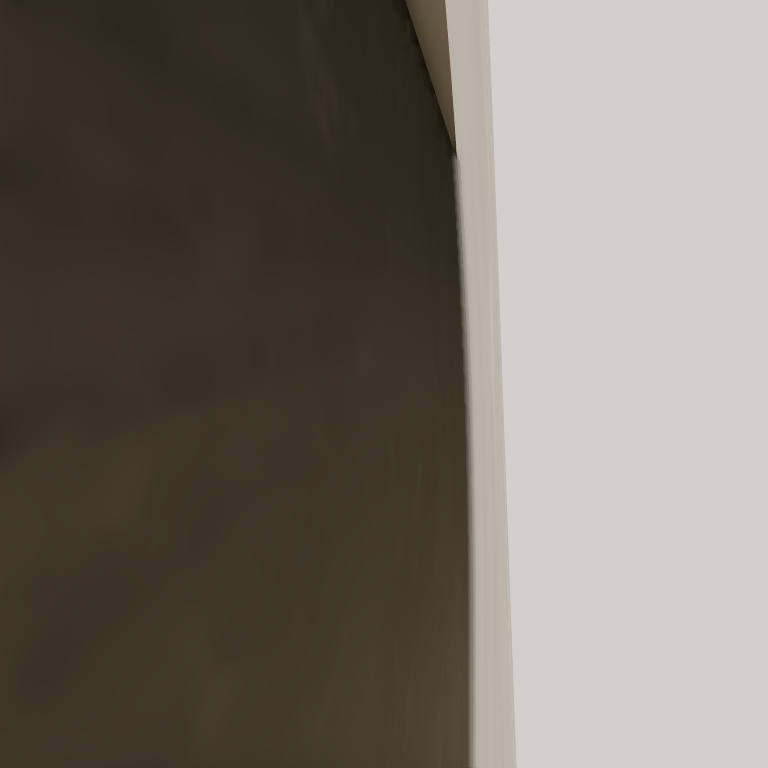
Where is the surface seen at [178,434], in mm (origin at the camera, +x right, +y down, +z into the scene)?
(-66, 16, 148)

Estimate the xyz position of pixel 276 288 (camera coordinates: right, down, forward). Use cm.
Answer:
(-5.1, -4.5, 21.6)

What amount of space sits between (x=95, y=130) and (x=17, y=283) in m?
0.050

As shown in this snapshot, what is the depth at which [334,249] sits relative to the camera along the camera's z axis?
0.295 m

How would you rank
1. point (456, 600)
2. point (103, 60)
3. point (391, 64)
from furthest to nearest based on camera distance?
point (456, 600)
point (391, 64)
point (103, 60)

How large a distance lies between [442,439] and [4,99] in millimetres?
713

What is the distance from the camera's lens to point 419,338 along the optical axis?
59.0 centimetres

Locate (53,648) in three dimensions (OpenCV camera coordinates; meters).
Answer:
(-0.075, 0.060, 0.105)

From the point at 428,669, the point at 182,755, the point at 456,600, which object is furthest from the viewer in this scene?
the point at 456,600

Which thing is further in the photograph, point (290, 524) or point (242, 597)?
point (290, 524)

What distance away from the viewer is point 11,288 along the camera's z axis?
99mm

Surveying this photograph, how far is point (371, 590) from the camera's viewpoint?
347mm

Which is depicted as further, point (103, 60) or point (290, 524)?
point (290, 524)

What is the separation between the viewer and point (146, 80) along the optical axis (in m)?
0.140

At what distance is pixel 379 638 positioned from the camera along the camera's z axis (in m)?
0.364

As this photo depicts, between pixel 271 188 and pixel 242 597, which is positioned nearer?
pixel 242 597

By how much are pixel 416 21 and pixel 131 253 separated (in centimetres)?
67.8

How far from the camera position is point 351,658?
29.9 centimetres

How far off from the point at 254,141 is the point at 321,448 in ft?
0.514

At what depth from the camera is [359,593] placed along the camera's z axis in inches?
12.58

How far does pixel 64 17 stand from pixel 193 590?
164 mm

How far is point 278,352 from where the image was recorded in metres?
0.216

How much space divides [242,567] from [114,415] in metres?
0.087
